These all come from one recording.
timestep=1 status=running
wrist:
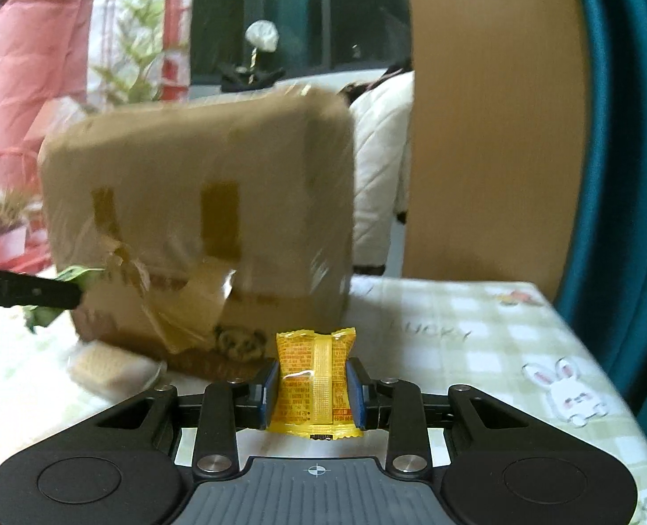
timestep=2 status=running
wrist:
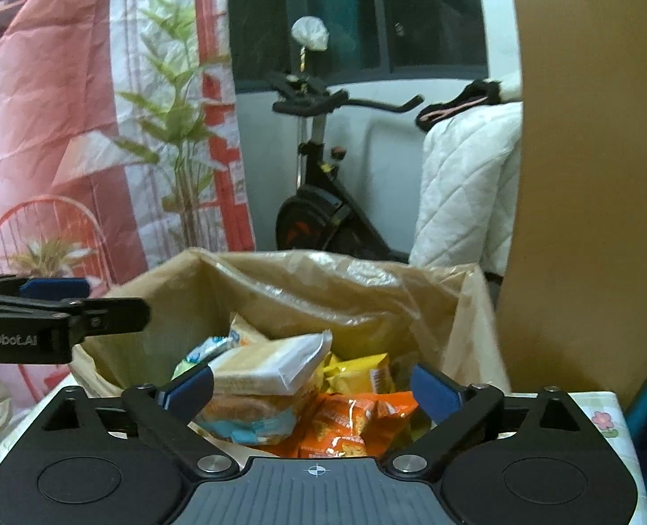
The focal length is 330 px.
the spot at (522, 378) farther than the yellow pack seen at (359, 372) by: 21.9 cm.
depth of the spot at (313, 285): 31.0 cm.
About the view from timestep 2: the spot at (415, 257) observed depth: 73.7 cm.
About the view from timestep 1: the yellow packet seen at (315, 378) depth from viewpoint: 12.1 cm.
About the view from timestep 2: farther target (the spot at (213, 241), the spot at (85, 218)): The spot at (213, 241).
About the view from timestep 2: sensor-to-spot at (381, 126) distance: 123.2 cm.
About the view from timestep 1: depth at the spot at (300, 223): 19.3 cm.
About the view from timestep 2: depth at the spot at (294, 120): 149.0 cm.
